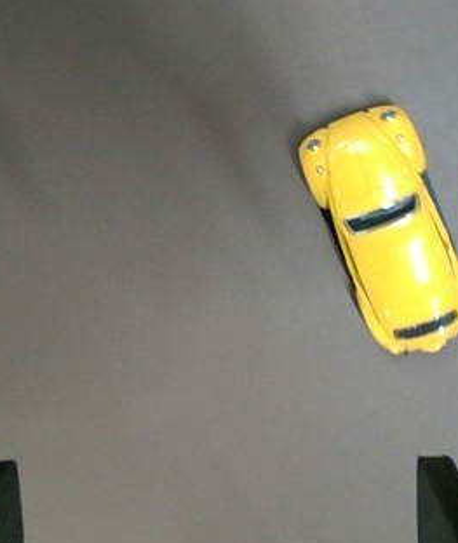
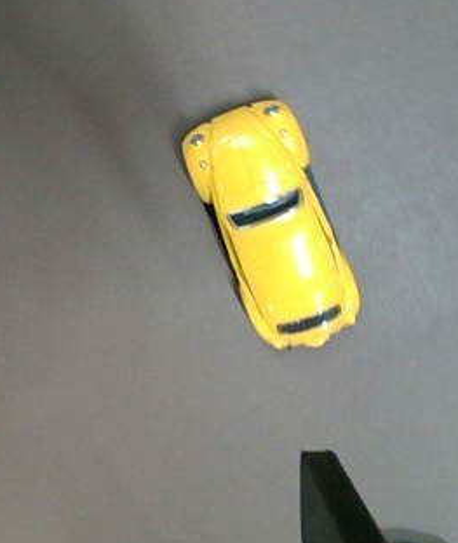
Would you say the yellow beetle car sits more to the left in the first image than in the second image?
No.
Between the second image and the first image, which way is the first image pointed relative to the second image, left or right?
Left.
